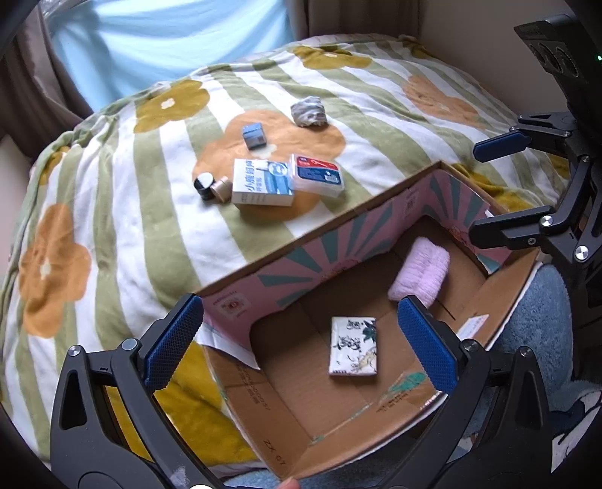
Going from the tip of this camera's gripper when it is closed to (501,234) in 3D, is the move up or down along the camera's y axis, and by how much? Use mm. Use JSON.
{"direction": "up", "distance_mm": 32}

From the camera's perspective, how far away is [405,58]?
70.9 cm

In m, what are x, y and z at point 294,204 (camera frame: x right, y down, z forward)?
(-0.011, -0.036, 0.335)

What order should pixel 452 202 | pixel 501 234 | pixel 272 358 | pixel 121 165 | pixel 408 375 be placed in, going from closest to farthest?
pixel 501 234 → pixel 408 375 → pixel 272 358 → pixel 452 202 → pixel 121 165

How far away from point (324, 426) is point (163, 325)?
0.205 m

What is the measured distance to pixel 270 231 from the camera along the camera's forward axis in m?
0.315

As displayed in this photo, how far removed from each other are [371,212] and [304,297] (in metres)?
0.124

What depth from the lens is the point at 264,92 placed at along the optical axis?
521 mm

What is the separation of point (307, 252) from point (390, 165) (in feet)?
0.749

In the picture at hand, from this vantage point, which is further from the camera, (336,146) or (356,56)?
(356,56)

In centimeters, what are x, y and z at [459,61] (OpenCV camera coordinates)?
(69.6, -73.9, 63.7)

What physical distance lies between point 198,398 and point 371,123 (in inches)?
20.11

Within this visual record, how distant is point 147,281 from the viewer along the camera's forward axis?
26.6 cm

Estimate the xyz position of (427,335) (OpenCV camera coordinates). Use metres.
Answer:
(0.051, 0.043, 0.076)

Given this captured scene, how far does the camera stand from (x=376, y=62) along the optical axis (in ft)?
1.934

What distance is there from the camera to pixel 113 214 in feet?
1.108

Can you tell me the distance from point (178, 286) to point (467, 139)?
1.887 ft

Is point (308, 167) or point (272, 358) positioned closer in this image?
point (272, 358)

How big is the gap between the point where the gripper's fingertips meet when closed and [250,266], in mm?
75

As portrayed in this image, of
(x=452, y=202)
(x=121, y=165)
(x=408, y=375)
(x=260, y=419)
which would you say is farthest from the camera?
(x=121, y=165)

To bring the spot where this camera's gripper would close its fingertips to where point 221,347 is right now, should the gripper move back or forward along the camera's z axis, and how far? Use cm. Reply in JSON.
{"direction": "forward", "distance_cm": 3.5}

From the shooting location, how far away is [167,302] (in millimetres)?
264

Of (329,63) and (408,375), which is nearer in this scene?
(408,375)

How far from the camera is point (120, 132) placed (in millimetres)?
493

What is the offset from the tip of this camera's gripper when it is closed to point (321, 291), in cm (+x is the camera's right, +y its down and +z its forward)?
(2.3, 3.9, 13.5)

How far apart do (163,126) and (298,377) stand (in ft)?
1.960

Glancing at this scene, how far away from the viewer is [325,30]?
784mm
